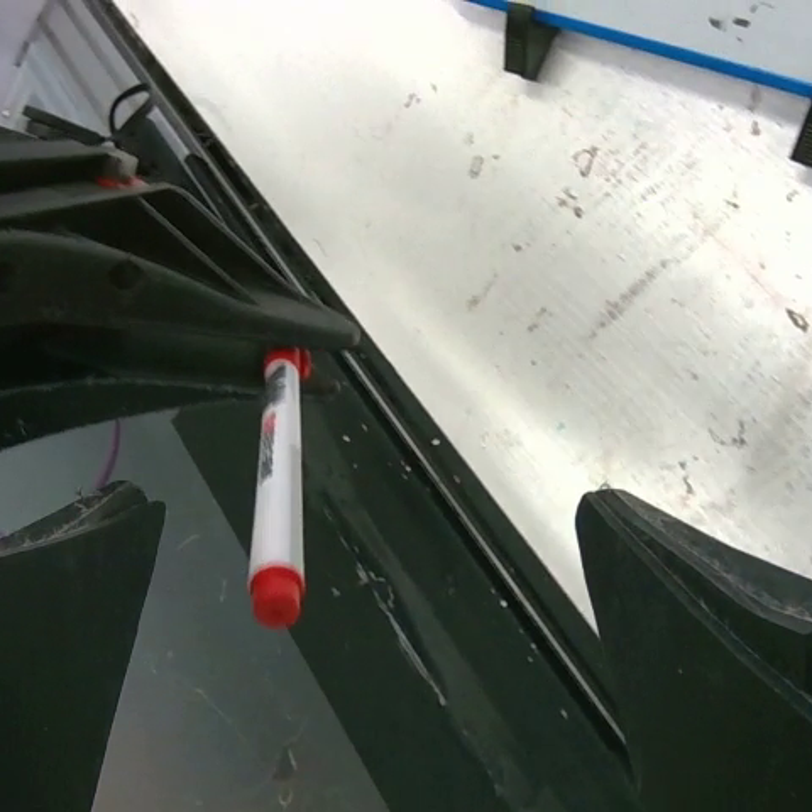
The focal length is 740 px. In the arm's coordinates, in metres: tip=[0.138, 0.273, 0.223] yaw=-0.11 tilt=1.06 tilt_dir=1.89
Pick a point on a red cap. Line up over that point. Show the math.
Red cap: pixel (278, 587)
Where the gripper would land: (667, 465)
Gap right in the image ≈ -0.004 m
Gap up in the image ≈ -0.016 m
Image right, in the arm's axes = (cos(yaw), sin(yaw)) = (cos(-0.11), sin(-0.11)) = (0.994, -0.110)
Image up, in the arm's axes = (-sin(yaw), cos(yaw)) = (0.110, 0.994)
Move = gap right · image right + gap up · image up = -0.004 · (0.994, -0.110) + (-0.016) · (0.110, 0.994) = (-0.006, -0.015) m
Target = tip + move = (0.138, 0.273) + (-0.006, -0.015) = (0.132, 0.258) m
Distance to move = √((-0.006)² + (-0.015)²) = 0.016 m
Lined up already (within 0.02 m)? 0.016 < 0.02, so yes
